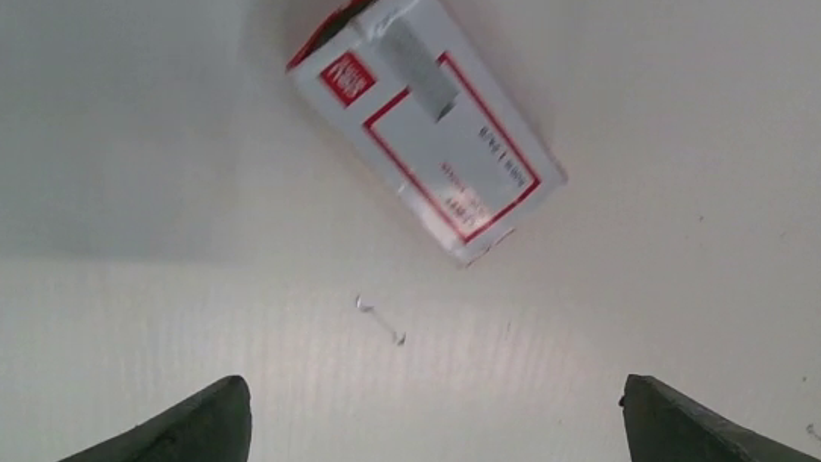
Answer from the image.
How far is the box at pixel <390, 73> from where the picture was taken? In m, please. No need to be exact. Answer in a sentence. The box at pixel <390, 73> appears at a camera distance of 0.16 m.
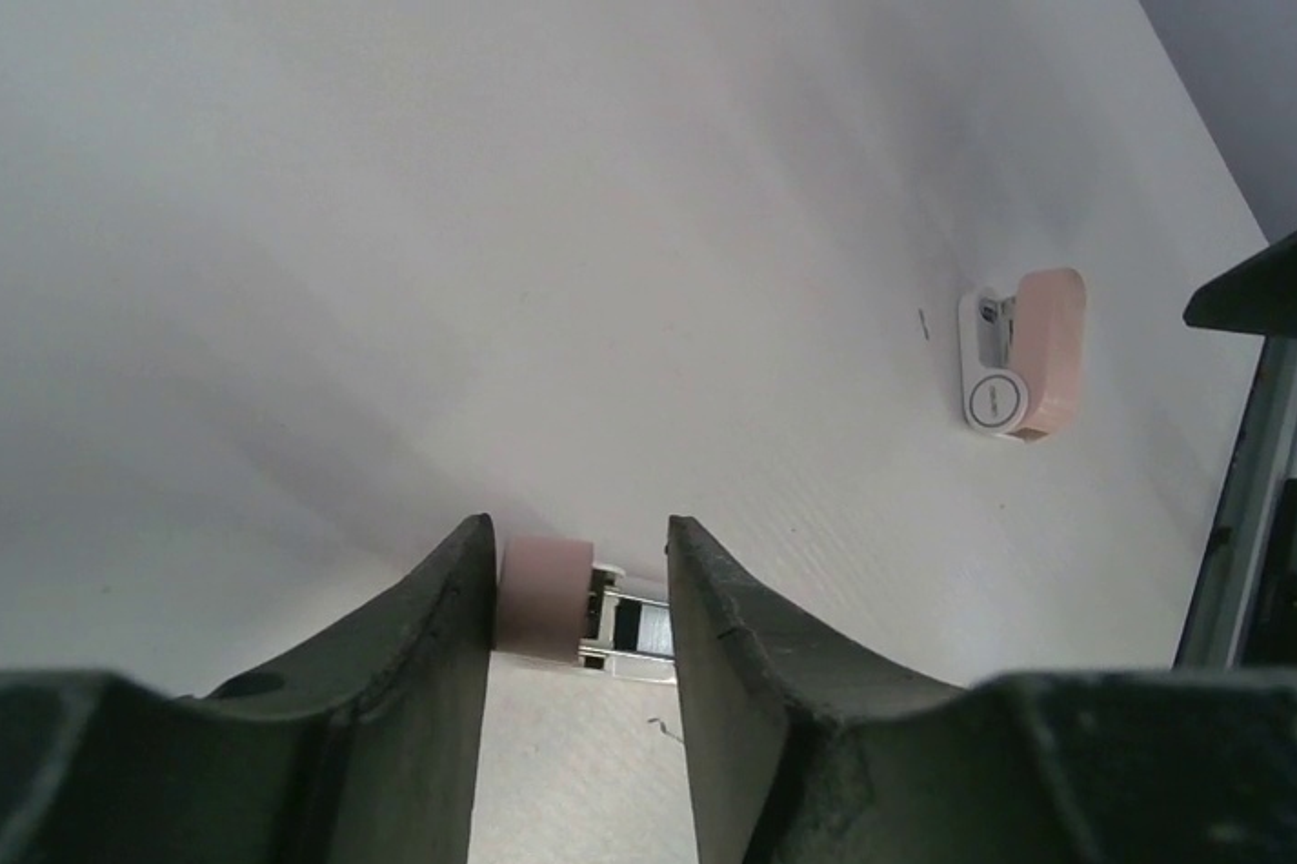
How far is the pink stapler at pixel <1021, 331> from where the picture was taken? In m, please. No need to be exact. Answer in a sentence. The pink stapler at pixel <1021, 331> appears at a camera distance of 0.30 m.
